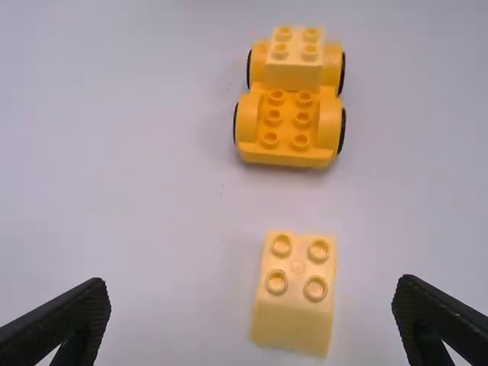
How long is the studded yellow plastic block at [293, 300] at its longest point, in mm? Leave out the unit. 48
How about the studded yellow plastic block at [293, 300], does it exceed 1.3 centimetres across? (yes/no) yes
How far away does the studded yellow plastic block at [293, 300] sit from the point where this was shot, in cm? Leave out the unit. 11.9
